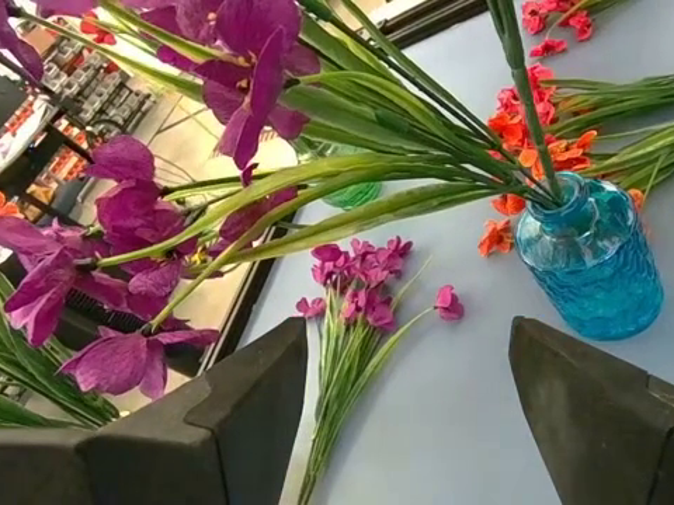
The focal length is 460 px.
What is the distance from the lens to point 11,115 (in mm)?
2786

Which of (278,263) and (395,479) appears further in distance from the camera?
(278,263)

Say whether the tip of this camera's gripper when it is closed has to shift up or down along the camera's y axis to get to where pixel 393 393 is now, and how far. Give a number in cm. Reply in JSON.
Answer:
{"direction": "down", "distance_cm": 8.9}

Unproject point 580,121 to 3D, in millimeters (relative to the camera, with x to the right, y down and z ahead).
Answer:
(196, -106, 352)

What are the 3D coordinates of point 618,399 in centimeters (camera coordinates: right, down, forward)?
(4.2, 2.2, 6.4)

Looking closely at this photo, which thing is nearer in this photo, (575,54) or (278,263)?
(575,54)

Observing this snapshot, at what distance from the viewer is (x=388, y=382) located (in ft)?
1.18

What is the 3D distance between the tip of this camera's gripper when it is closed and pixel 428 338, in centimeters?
25.8

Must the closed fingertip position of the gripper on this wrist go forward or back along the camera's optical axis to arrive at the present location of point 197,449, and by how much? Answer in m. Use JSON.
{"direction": "back", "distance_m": 0.054}

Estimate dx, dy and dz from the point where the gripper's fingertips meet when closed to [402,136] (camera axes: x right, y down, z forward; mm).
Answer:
(5, -60, 49)

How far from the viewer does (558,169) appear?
1.049 feet

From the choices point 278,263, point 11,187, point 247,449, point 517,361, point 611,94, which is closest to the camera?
point 247,449

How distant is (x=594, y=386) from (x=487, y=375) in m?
0.25

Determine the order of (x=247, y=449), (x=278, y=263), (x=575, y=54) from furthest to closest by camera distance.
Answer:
(x=278, y=263), (x=575, y=54), (x=247, y=449)

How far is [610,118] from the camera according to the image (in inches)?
13.44

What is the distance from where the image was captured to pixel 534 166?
1.081 feet

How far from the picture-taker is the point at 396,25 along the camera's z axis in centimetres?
70.0

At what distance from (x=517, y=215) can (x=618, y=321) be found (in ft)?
0.45

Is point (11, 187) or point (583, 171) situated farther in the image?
point (11, 187)

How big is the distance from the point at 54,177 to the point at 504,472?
3907mm

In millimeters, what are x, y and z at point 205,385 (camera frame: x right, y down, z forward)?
(-21, 21, 73)

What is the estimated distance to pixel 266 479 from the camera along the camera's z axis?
7.8 centimetres

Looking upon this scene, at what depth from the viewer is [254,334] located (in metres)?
0.51

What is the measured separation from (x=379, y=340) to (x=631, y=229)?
0.22m

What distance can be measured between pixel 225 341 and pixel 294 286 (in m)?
0.10

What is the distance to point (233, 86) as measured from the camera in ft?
0.41

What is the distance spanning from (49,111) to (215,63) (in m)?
3.35
